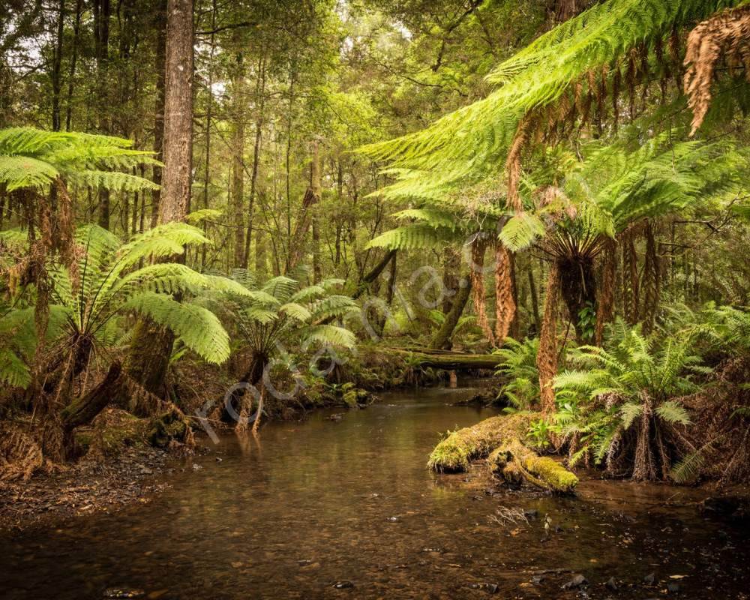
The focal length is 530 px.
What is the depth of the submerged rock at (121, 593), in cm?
281.6
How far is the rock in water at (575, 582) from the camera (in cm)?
280.3
